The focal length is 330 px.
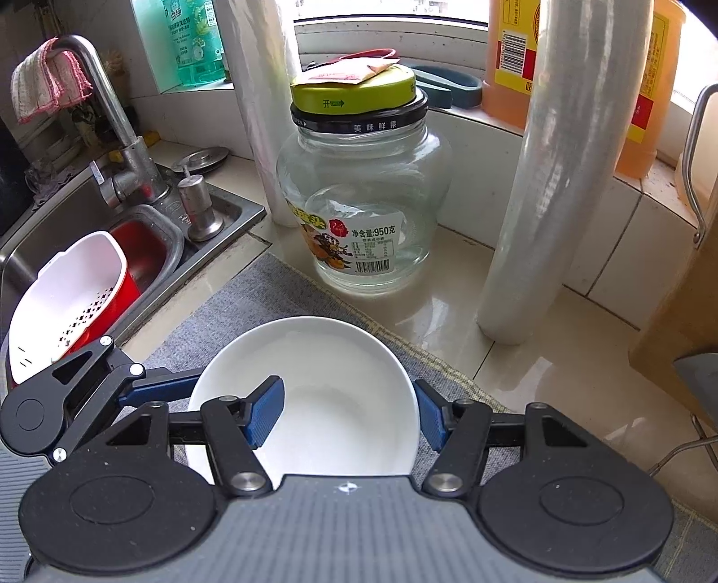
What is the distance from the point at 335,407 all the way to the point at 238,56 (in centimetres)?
24.5

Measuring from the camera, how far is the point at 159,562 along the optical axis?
0.106ft

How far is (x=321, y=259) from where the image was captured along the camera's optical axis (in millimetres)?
235

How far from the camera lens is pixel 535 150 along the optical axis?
118 millimetres

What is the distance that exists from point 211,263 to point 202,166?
187 millimetres

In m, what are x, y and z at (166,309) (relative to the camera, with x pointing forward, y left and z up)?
(0.260, 0.157, -0.002)

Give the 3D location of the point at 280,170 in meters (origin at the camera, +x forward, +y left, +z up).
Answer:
(0.205, 0.045, 0.090)

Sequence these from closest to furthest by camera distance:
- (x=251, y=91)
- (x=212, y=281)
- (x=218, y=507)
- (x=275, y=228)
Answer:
1. (x=218, y=507)
2. (x=251, y=91)
3. (x=212, y=281)
4. (x=275, y=228)

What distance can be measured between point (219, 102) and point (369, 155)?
1.036 ft

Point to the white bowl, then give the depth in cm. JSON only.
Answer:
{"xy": [332, 394], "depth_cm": 17.7}

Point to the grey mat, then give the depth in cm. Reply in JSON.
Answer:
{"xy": [265, 291], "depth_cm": 25.6}

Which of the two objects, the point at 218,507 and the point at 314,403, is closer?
the point at 218,507

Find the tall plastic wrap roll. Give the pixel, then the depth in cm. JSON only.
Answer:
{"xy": [566, 179], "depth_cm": 11.4}

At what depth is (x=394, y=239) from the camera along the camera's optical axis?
7.77 inches

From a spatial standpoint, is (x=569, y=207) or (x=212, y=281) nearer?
(x=569, y=207)

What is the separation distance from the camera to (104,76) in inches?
9.60

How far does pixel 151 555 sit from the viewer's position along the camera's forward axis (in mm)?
33

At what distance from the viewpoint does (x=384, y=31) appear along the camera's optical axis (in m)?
0.27

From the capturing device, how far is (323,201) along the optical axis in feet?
0.60

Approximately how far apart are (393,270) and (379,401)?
10.7 cm

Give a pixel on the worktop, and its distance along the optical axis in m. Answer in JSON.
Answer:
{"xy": [561, 358], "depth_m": 0.197}

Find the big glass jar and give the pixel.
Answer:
(364, 197)
